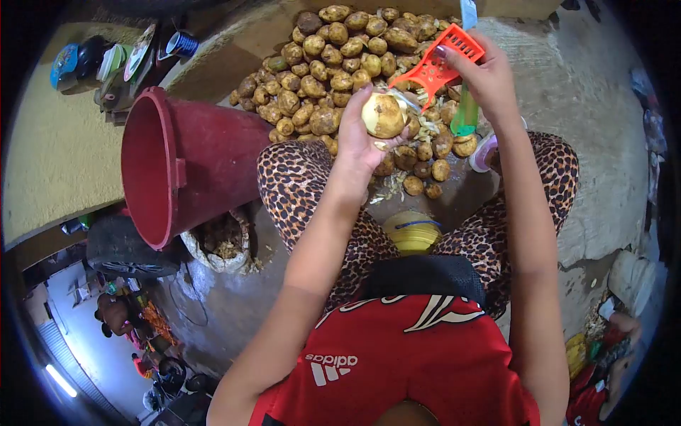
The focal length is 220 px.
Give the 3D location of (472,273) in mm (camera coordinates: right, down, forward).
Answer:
(213, 98, 293)

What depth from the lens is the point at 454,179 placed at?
0.680 meters

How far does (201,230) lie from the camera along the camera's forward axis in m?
0.903

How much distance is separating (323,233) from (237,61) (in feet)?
2.356

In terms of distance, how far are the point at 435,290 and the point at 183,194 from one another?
1.640 ft

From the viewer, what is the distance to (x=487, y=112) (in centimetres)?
17.8

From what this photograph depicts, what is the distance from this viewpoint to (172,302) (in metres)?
1.474

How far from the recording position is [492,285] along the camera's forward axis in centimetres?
28.6

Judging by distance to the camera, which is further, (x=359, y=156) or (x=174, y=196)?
(x=174, y=196)

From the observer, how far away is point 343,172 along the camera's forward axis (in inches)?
11.24

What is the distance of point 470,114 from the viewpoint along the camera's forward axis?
0.218m

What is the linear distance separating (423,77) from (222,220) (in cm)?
102.4

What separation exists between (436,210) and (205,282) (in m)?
1.391

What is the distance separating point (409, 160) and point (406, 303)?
0.525 m

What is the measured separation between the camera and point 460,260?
12.47 inches

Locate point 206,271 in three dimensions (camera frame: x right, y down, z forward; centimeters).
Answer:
(-82.4, 37.4, 115.0)

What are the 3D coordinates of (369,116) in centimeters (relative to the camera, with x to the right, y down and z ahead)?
(4.0, -12.6, 26.9)

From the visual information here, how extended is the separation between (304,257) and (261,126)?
0.562m

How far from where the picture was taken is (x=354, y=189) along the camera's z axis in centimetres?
29.5
